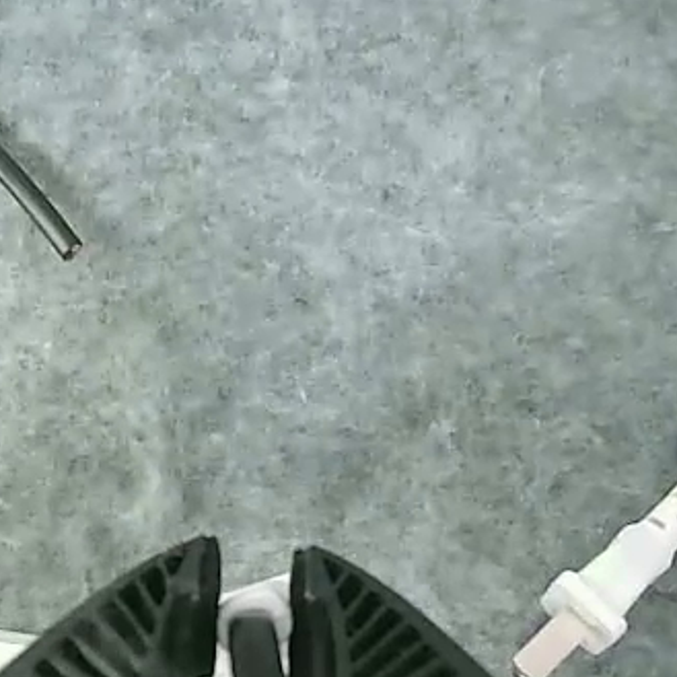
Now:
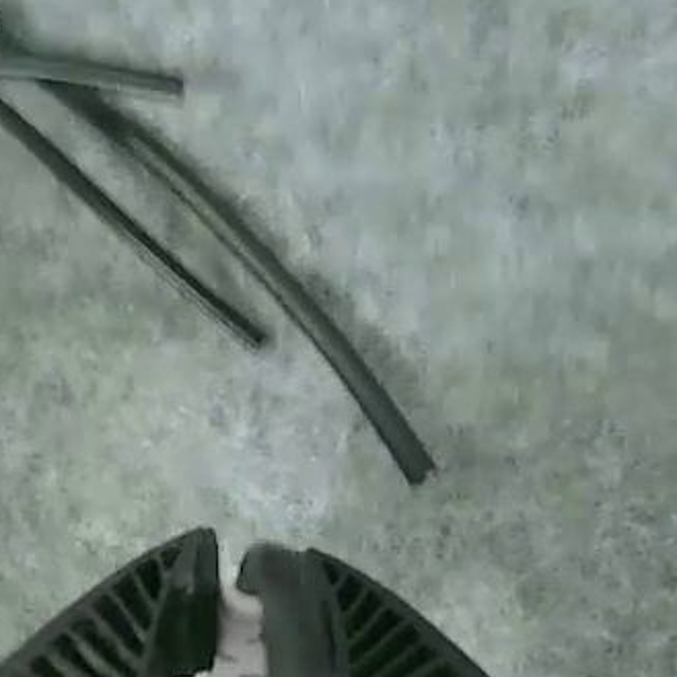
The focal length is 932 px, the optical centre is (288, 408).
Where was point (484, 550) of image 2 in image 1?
[136, 313]
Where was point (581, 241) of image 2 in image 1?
[191, 66]
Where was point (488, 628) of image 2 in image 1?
[143, 371]
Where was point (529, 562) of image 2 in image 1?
[170, 317]
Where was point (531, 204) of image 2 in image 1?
[153, 38]
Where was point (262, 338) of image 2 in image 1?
out of view
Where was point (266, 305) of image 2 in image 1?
out of view
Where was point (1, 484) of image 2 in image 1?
out of view
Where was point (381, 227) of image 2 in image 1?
[38, 67]
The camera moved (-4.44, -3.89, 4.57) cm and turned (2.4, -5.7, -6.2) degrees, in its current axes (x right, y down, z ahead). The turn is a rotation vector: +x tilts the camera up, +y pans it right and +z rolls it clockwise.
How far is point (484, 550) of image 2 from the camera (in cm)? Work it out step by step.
In image 1: (136, 313)
Lens distortion: small
Without the rotation = (136, 313) rotated by (-2.4, 5.7, 6.2) degrees = (239, 342)
Parallax in x = 239 - 484 = -245 px
Pixels from centre = 239 - 288 = -49 px
Depth = (focal length · move right - pixels from centre · move ahead) / parallax = (932 · (-4.44) - (-49) · 4.57) / (-245) = (-4138.08 - (-223.93)) / (-245) = -3914.15 / (-245) = 16.0 cm
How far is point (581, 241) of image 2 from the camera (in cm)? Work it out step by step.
In image 1: (191, 66)
Lens distortion: small
Without the rotation = (191, 66) rotated by (-2.4, 5.7, 6.2) degrees = (319, 107)
Parallax in x = 319 - 581 = -262 px
Pixels from centre = 319 - 288 = 31 px
Depth = (focal length · move right - pixels from centre · move ahead) / parallax = (932 · (-4.44) - 31 · 4.57) / (-262) = (-4138.08 - 141.67) / (-262) = -4279.75 / (-262) = 16.3 cm
